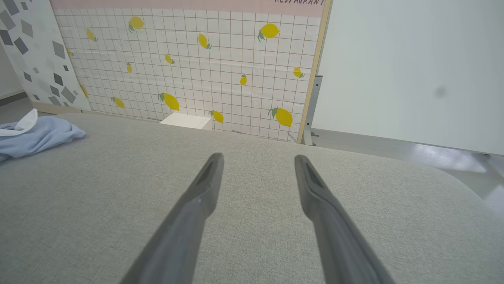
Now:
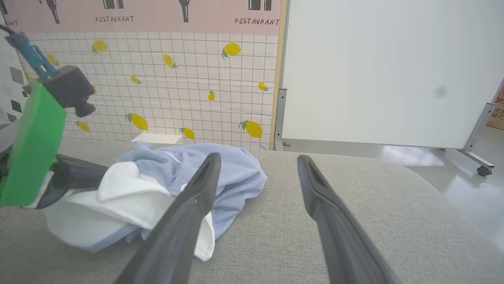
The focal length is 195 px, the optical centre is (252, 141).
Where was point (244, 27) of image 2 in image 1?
[284, 6]
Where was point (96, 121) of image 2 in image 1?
[131, 98]
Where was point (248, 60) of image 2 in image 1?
[285, 43]
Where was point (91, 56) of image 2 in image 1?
[128, 34]
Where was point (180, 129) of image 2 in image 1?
[210, 112]
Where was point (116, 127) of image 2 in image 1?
[149, 106]
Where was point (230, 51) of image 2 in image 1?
[267, 32]
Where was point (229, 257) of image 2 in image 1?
[269, 262]
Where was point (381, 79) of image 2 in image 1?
[432, 72]
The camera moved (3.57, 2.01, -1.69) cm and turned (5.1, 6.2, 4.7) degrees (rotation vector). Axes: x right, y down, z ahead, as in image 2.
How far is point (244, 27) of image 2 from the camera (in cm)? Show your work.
Same point in image 1: (284, 6)
Lens distortion: small
Corrected for the turn = (284, 6) rotated by (-5.1, -6.2, -4.7) degrees = (252, 30)
Shift in x = 252 − 244 = 8 px, too small to triangulate
Estimated depth ≈ 77.9 cm
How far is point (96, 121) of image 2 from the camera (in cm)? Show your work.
Same point in image 1: (131, 98)
Lens distortion: small
Corrected for the turn = (131, 98) rotated by (-5.1, -6.2, -4.7) degrees = (99, 125)
Shift in y = 125 − 121 = 4 px, too small to triangulate
Estimated depth ≈ 101.6 cm
